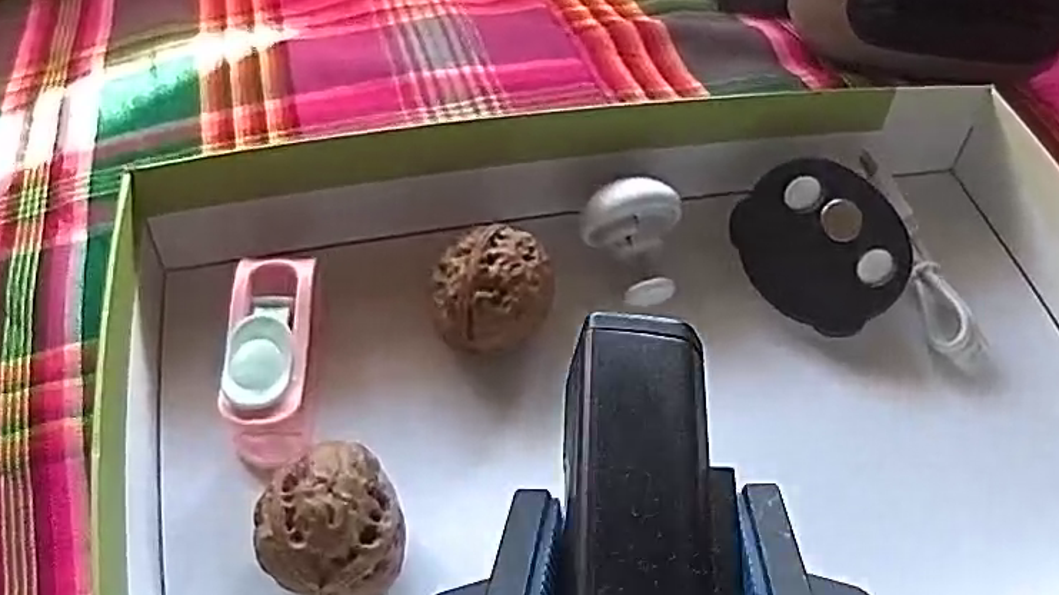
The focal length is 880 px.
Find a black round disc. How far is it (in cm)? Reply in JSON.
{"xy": [822, 248], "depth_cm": 21.7}
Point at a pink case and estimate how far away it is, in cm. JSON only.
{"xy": [272, 355], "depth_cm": 16.6}
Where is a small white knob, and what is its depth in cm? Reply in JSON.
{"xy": [632, 222], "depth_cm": 21.0}
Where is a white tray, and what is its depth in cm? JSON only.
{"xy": [943, 477], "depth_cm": 19.9}
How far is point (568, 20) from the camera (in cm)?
30.3
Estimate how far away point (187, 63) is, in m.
0.259
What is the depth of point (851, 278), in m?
0.215
